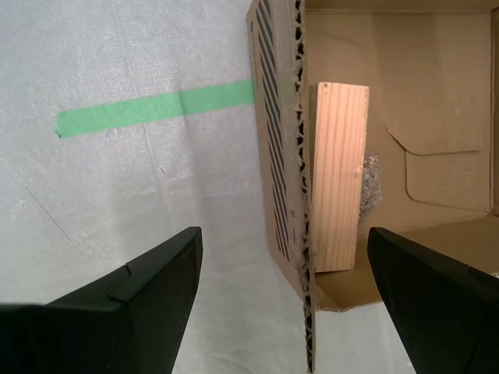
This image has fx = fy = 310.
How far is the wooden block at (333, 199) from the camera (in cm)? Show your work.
Physical span ≈ 12.2 cm
Opposite edges: (330, 270), (340, 84)
Apparent span = √((340 − 330)² + (270 − 84)²) = 186 px
Depth = focal length × physical span / apparent span = 310 × 12.2 / 186 = 20.3 cm
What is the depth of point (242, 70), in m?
0.247
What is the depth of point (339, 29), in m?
0.254
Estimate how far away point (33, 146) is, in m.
0.220
